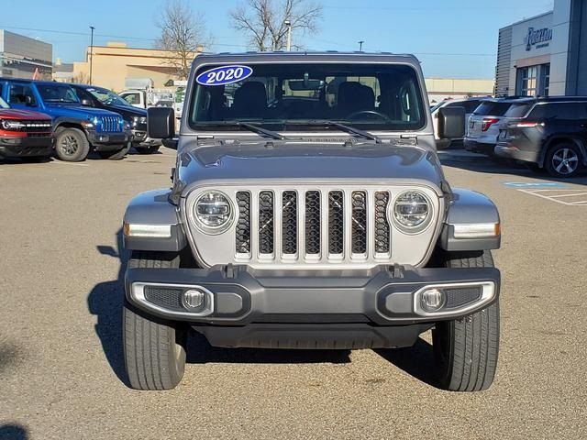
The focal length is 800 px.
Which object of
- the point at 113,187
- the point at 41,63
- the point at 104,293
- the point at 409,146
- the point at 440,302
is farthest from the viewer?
the point at 41,63

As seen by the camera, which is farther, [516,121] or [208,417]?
[516,121]

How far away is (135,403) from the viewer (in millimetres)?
4324

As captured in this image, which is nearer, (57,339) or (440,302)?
(440,302)

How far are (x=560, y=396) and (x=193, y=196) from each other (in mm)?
2333

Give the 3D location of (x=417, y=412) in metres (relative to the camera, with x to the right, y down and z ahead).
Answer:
(0.66, 1.03, 4.25)

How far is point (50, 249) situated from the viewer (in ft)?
28.0

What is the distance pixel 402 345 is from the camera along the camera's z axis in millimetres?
4129

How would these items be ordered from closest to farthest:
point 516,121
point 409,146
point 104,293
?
point 409,146 < point 104,293 < point 516,121

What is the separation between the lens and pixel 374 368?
498 cm

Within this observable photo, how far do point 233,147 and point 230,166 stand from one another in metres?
0.69

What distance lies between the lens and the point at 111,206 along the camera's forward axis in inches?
470

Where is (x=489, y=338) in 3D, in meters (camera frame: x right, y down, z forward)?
(1.03, 0.63, 4.19)

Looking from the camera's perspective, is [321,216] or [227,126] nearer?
[321,216]

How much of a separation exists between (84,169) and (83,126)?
1.74m

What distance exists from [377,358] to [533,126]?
13175 mm

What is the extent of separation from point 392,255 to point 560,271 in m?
4.24

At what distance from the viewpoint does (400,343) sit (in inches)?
161

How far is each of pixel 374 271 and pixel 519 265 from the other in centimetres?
449

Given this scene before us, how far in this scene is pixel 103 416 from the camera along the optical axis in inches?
164

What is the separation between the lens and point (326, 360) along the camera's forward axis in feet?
16.8

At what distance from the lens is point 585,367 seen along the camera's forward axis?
496 centimetres

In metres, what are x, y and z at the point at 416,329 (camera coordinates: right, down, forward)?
(0.63, 0.56, 4.05)
